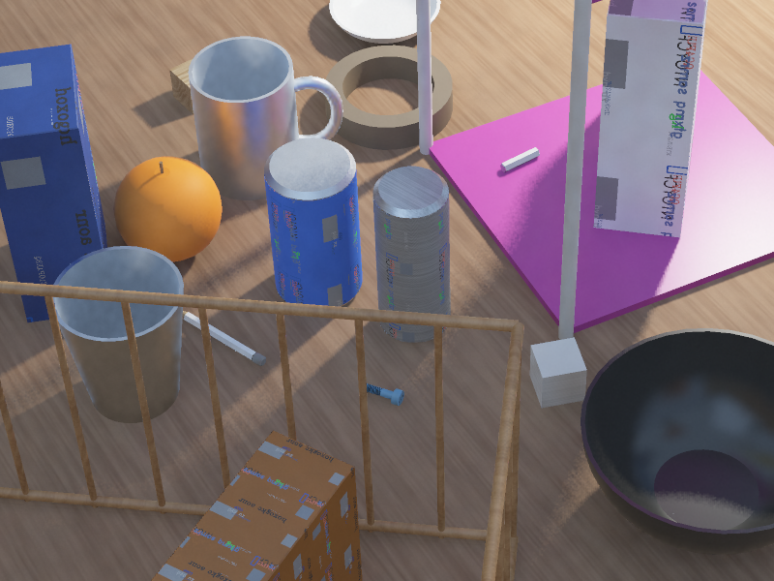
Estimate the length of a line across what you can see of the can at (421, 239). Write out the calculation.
Real span ≈ 5.2 cm
Endpoints: (376, 241), (449, 239)
Apparent span = √((449 − 376)² + (241 − 239)²) = 73 px
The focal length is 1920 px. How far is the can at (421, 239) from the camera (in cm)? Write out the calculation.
Distance from the camera = focal length × real span ÷ apparent span = 1920 × 5.2 ÷ 73 = 136.8 cm
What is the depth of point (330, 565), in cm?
117.0
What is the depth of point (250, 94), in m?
1.553
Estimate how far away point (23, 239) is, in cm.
138.3
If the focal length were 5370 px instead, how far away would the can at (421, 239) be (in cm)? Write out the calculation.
Distance from the camera = focal length × real span ÷ apparent span = 5370 × 5.2 ÷ 73 = 382.5 cm
